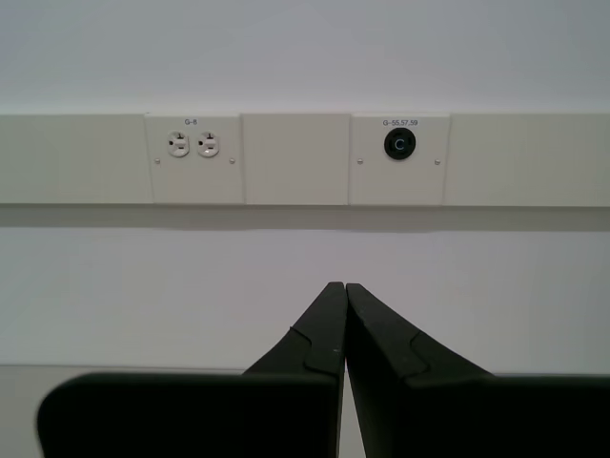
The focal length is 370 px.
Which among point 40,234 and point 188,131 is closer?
point 188,131

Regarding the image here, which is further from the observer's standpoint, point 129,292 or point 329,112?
point 129,292

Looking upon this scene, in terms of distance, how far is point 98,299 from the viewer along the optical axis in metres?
0.638

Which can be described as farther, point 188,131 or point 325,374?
point 188,131

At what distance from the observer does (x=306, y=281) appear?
622 millimetres

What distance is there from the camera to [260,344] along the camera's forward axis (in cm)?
66.1

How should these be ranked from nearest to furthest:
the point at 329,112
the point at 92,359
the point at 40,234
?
the point at 329,112, the point at 40,234, the point at 92,359

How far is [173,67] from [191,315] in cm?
39.9

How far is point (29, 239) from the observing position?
0.610m

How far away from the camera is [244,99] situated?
529mm

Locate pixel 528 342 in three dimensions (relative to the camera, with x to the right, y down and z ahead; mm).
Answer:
(374, 190, 644)

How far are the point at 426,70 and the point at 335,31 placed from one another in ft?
0.453

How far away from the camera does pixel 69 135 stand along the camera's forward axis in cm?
51.5

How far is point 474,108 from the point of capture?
1.726 ft

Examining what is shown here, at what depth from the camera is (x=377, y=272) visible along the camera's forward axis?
2.016 feet

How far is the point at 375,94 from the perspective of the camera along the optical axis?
1.719ft

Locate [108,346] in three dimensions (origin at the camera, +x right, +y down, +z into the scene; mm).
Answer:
(-375, 206, 664)

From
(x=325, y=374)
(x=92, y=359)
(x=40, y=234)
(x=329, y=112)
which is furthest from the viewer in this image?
(x=92, y=359)

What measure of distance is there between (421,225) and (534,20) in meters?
0.318

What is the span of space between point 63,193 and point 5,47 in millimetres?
215

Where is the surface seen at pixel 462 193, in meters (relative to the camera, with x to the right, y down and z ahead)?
(0.216, -0.058, 0.538)

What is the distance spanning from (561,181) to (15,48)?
805mm

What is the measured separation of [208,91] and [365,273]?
0.371m
